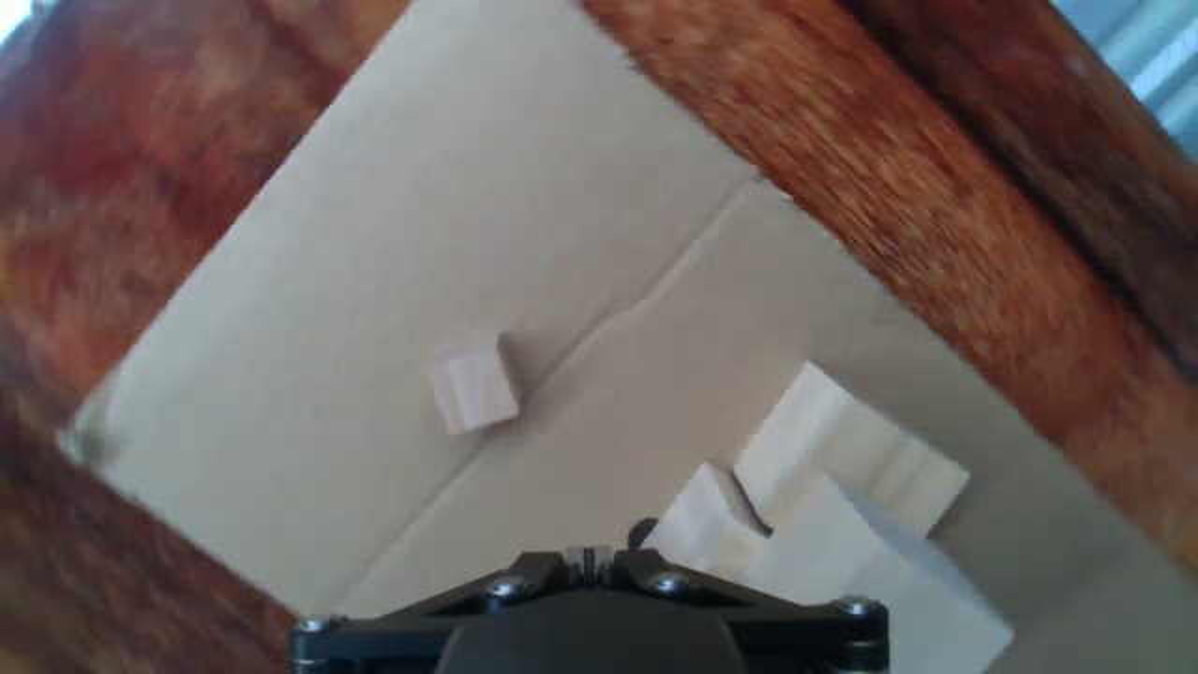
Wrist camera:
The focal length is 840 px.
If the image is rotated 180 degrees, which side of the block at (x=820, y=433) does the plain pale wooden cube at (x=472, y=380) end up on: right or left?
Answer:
right
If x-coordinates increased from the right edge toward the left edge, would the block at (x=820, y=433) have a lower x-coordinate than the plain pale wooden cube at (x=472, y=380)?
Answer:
yes
